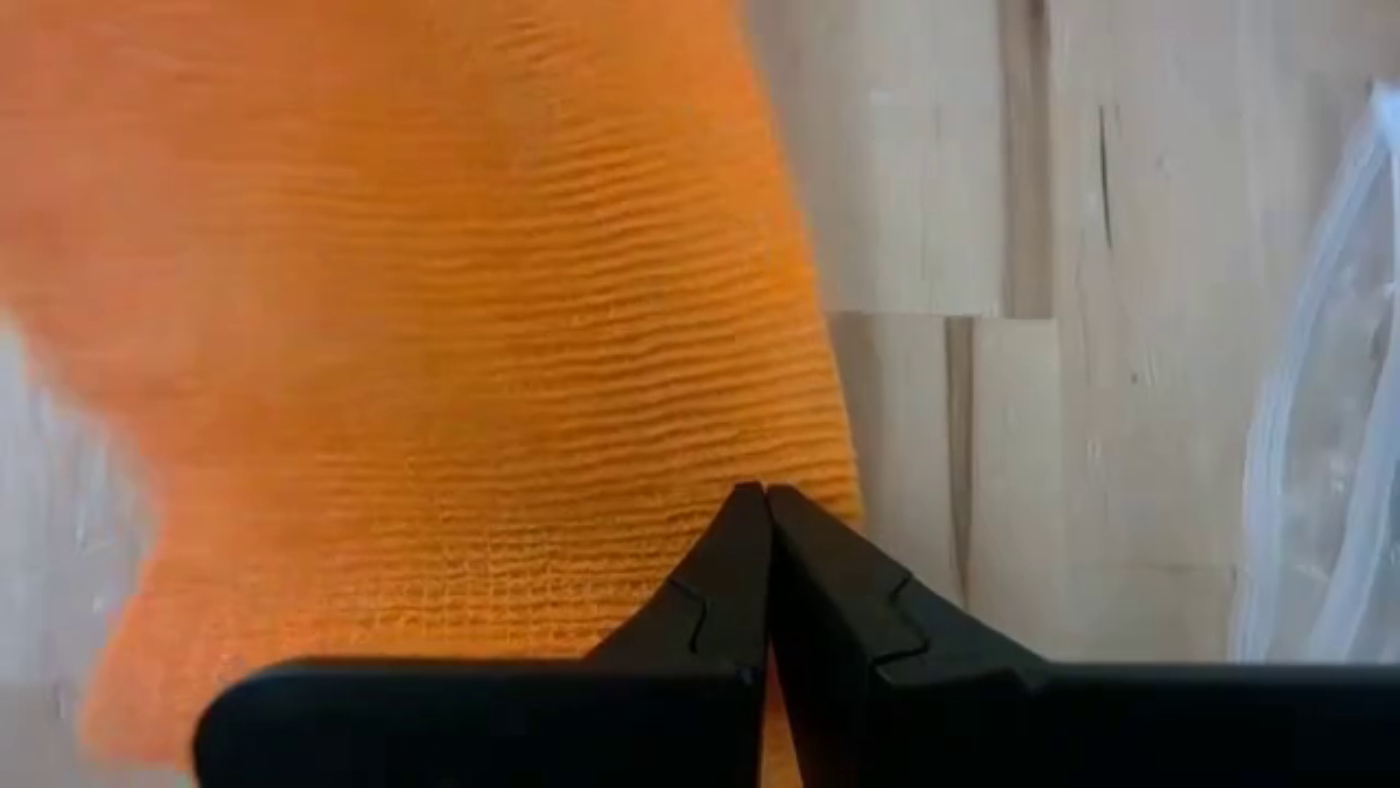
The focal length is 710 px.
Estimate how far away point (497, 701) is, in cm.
3.4
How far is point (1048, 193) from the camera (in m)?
0.099
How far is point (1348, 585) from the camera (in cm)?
10.5
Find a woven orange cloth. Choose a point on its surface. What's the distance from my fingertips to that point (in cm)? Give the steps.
Where the fingertips would meet: at (770, 523), depth: about 11.0 cm
Woven orange cloth: at (405, 272), depth: about 9.3 cm
Forward = object depth - fingertip depth = 9.3 - 11.0 = -1.7 cm
Right of the fingertips: about -4.9 cm
Down from the fingertips: about -3.6 cm
Straight-line distance = sqrt(forward^2 + right^2 + down^2) = sqrt((-1.7)^2 + (-4.9)^2 + (-3.6)^2) = 6.3 cm
